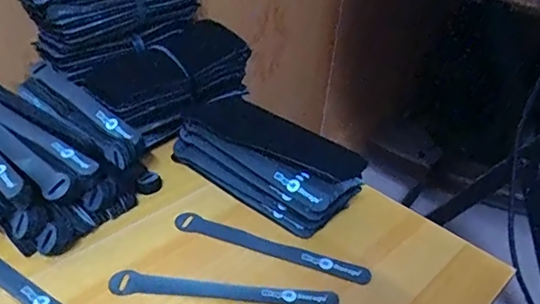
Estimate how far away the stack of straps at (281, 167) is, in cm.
54.7
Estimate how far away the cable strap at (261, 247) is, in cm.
48.1
